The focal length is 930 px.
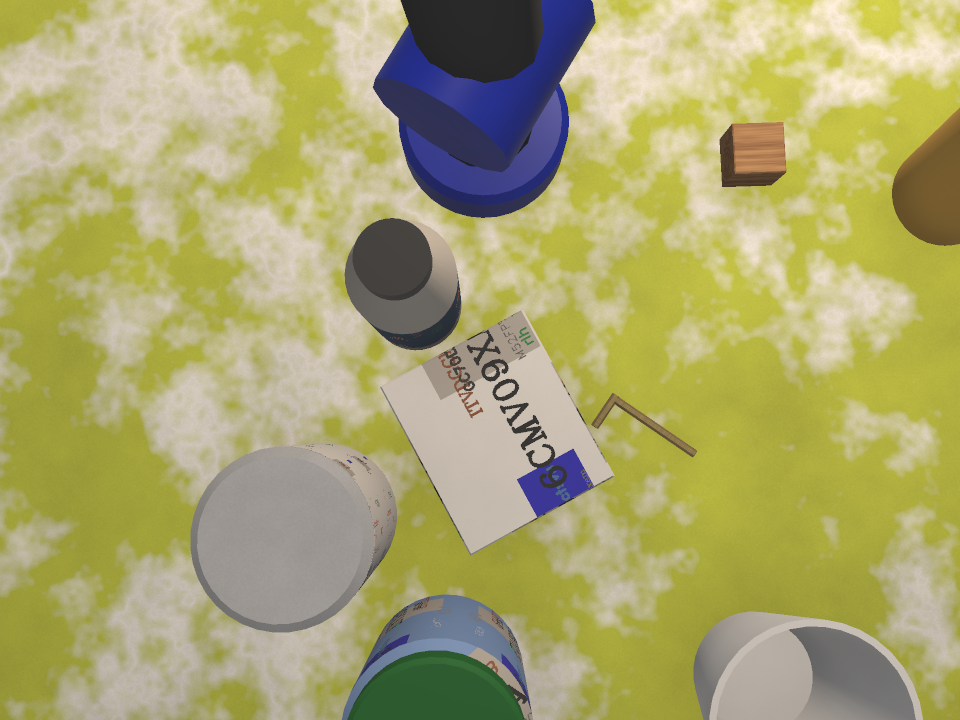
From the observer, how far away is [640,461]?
0.48 metres

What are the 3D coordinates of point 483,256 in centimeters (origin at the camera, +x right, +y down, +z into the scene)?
(0.2, -5.5, 48.9)

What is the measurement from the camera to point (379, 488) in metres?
0.43

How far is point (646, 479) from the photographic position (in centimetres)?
48.0

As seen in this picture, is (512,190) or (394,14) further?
(394,14)

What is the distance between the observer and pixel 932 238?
0.48m

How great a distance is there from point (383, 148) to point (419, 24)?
0.18 meters

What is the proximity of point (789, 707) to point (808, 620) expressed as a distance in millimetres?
104

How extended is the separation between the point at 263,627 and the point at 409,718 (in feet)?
0.23

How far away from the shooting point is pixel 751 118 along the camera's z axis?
1.624 ft

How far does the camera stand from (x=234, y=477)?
37.1cm

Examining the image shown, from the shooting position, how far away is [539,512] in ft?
1.47

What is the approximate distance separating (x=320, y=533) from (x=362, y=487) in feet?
0.09

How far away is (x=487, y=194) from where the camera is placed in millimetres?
456

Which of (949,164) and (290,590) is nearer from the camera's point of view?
(290,590)

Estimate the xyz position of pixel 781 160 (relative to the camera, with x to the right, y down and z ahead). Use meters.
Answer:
(0.152, -0.100, 0.467)
